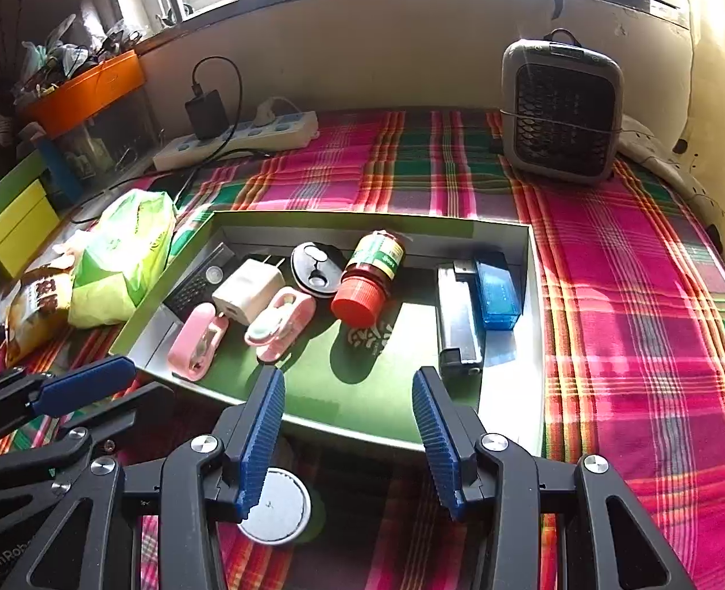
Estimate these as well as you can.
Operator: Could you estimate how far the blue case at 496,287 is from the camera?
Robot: The blue case at 496,287 sits about 19.8 centimeters away.
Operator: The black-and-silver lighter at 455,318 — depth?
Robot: Roughly 19.6 centimeters.
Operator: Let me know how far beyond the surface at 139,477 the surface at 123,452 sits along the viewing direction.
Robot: By about 10.4 centimeters.
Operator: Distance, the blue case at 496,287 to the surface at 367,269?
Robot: Somewhere around 7.7 centimeters.
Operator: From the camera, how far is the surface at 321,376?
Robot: Close to 19.4 centimeters.
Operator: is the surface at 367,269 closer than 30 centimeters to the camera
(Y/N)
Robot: Y.
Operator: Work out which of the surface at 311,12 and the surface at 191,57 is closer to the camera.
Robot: The surface at 311,12, it seems.
